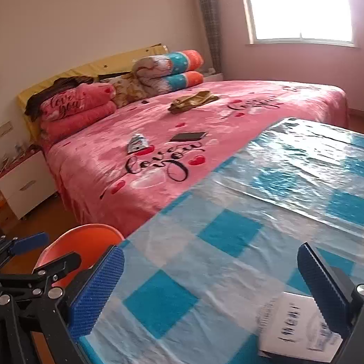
### What's the distance from my viewpoint to the dark flat phone at (188, 137)? Round it.
81 cm

### Could you estimate how far the pink bed at (245, 119) is from the camera? Round it.
83 cm

### What depth does the camera see the small crumpled wrapper at (137, 142) at? Round it.
87 cm

### Does the gap between the lens and the point at (184, 330) exceed 31 cm?
nope

### Report the depth value at the point at (53, 113). Round it.
135 cm

